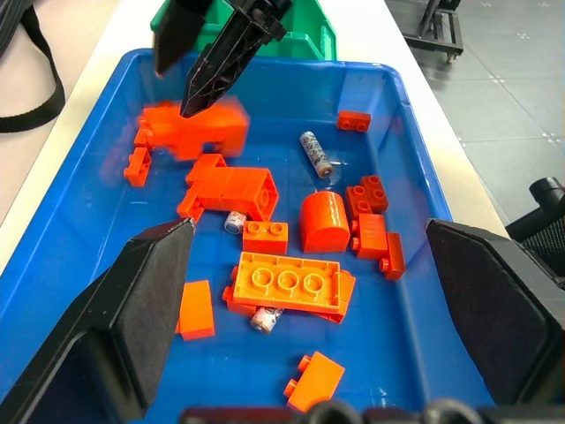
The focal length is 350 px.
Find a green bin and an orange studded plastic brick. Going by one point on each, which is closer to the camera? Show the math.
Green bin: pixel (309, 39), depth ≈ 29.3 cm
Orange studded plastic brick: pixel (269, 280), depth ≈ 20.7 cm
Compare the depths: 20.7 < 29.3
Closer to the camera: orange studded plastic brick
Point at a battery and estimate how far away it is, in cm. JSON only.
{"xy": [309, 140], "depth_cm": 29.5}
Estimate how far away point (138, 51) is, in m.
0.28
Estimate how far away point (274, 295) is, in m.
0.20
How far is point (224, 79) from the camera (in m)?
0.22
